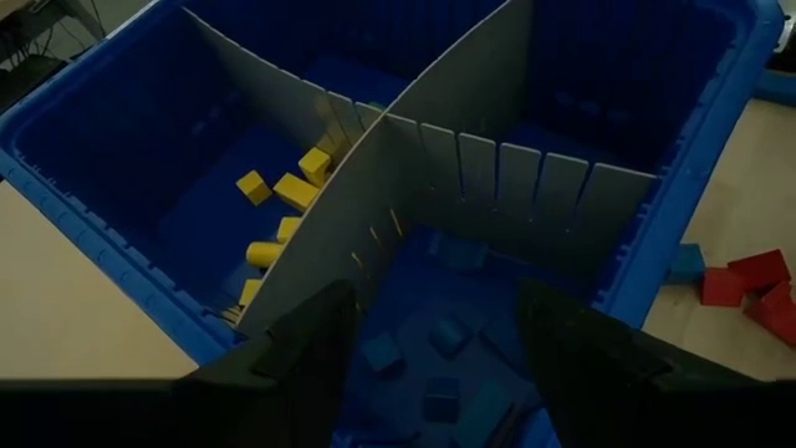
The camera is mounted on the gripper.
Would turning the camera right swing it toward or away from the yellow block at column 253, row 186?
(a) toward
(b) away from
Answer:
b
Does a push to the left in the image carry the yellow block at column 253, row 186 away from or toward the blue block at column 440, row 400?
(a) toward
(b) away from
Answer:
b
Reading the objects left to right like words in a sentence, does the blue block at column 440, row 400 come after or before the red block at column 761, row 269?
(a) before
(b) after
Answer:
a
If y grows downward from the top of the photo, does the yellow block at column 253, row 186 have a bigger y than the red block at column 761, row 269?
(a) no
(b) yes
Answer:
a
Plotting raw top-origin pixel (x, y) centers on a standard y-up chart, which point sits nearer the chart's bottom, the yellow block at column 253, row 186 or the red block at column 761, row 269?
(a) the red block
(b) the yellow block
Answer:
b
